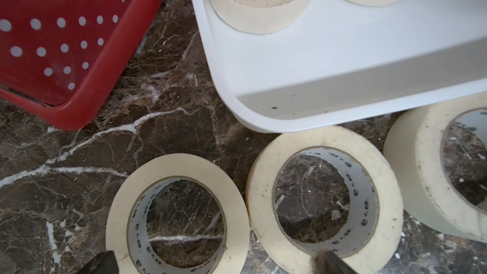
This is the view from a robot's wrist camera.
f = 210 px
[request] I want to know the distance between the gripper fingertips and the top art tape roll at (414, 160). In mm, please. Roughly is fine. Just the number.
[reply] 175
